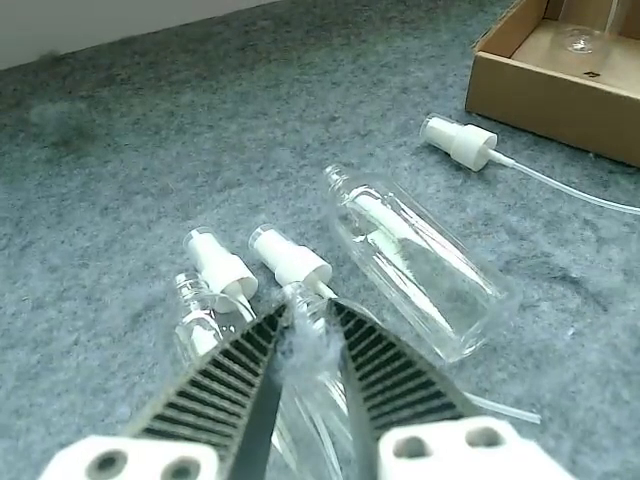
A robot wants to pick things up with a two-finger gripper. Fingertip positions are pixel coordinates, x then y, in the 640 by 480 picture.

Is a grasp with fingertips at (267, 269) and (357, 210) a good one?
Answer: No

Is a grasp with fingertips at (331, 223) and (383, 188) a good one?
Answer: Yes

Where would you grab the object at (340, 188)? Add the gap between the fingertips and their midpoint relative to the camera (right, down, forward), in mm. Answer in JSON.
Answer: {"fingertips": [[340, 251], [411, 199]], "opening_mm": 52, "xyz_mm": [30, -7, 238]}

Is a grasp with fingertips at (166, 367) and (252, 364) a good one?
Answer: Yes

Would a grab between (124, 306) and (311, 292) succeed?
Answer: No

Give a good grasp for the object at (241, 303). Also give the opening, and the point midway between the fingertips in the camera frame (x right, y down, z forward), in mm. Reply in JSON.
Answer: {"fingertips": [[211, 392], [221, 227]], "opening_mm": 90, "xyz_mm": [-49, 29, 215]}

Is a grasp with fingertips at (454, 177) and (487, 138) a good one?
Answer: Yes

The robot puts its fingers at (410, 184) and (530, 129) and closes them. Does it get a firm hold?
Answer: No

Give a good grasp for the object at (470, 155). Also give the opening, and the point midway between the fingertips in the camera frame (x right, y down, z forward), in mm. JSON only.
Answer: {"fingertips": [[407, 130], [547, 185]], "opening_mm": 88, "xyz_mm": [90, -48, 268]}

